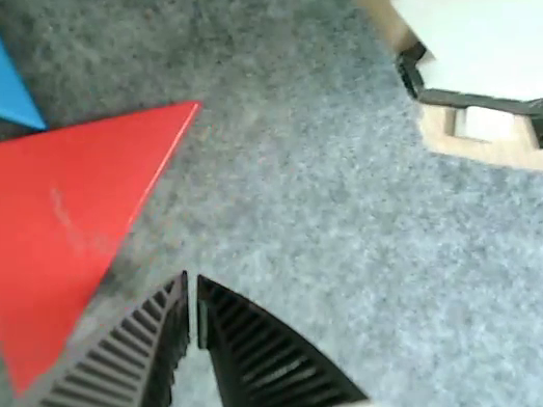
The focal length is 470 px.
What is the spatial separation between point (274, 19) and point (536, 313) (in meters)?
0.161

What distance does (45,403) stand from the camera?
7.6 cm

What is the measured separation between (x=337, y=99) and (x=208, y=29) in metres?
0.048

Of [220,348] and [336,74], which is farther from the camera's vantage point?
[336,74]

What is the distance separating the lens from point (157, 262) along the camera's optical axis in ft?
0.449

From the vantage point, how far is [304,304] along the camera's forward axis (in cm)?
15.9

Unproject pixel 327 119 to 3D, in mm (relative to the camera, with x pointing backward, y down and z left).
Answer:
(-157, -27, -18)

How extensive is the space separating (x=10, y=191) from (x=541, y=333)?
21.0 cm

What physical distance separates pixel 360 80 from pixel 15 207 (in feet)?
0.368

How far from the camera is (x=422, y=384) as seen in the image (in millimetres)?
182

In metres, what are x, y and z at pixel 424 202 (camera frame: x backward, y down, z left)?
(-0.176, 0.000, -0.055)

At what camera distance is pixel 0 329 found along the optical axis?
11.5 cm

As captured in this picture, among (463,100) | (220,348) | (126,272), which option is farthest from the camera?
(463,100)

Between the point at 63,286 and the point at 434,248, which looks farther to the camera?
the point at 434,248

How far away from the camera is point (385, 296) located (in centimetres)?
17.2

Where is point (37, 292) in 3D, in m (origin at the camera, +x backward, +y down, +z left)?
(-0.118, 0.023, 0.060)

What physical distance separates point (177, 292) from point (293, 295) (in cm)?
5.7

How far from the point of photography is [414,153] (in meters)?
0.172

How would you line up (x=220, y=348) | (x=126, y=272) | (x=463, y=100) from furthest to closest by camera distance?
(x=463, y=100) > (x=126, y=272) > (x=220, y=348)

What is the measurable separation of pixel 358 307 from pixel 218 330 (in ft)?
0.265

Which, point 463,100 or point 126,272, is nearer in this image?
point 126,272

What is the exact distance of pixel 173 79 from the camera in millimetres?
135

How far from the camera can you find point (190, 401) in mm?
146
